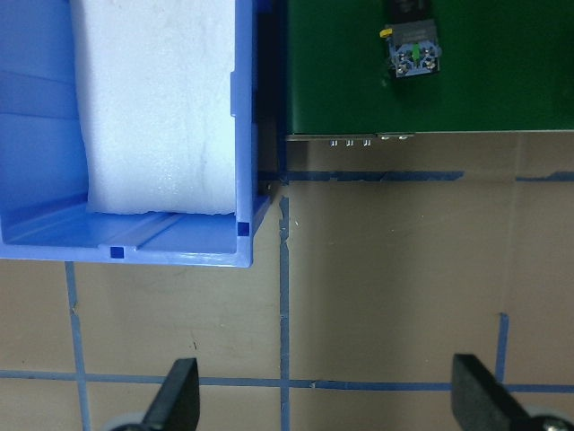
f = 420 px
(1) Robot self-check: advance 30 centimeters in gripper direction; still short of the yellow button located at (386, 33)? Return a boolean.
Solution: False
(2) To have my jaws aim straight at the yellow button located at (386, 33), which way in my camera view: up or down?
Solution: For the jaws to point directly at the yellow button located at (386, 33), the camera frame direction is up.
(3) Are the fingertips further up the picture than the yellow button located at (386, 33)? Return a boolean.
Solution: False.
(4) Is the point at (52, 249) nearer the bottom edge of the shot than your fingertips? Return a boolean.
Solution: False.
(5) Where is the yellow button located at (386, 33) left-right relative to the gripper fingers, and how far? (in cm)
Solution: Seen from the wrist camera, the yellow button located at (386, 33) is offset from the fingertips by 6.2 centimeters right.
